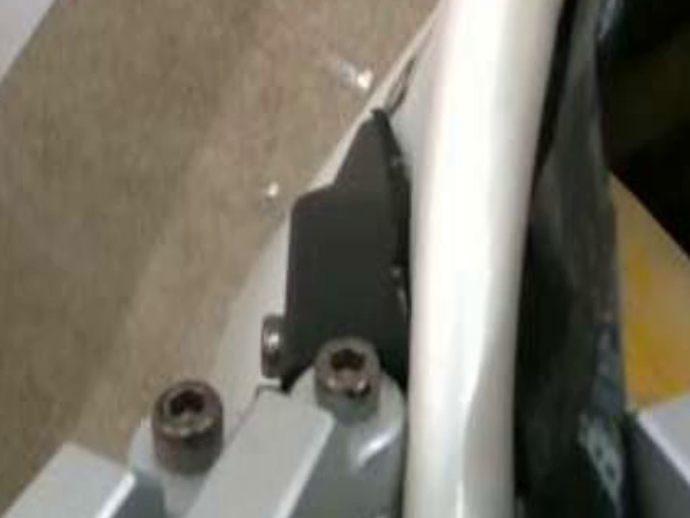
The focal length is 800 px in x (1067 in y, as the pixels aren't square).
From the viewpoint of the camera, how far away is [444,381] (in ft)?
0.312

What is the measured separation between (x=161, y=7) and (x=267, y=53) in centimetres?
9.5

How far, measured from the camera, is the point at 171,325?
577 mm

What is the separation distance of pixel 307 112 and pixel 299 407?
1.987ft

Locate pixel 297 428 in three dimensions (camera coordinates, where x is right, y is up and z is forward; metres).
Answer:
(-0.005, -0.014, 0.091)

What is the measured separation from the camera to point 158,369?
0.562 m

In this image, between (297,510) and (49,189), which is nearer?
(297,510)

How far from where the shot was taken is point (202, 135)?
63.7 cm

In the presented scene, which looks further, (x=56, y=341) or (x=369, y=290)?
(x=56, y=341)

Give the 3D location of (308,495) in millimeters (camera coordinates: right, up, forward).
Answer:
(-4, -19, 87)

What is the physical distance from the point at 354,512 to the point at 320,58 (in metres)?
0.642

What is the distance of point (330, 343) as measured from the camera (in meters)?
0.103

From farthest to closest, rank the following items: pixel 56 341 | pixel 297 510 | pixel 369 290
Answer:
pixel 56 341 → pixel 369 290 → pixel 297 510

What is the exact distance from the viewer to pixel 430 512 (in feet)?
0.308

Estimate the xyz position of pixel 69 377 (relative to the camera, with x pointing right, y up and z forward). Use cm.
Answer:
(-18.1, -5.8, 53.5)

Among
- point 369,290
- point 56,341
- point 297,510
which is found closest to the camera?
point 297,510

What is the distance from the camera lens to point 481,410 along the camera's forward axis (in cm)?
9.5

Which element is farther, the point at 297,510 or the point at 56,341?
the point at 56,341

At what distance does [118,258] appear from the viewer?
57.5cm

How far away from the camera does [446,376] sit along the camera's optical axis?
3.74 inches

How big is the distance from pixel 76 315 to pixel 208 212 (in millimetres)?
119

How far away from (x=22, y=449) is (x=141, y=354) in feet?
0.296

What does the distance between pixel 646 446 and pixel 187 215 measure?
1.779 feet
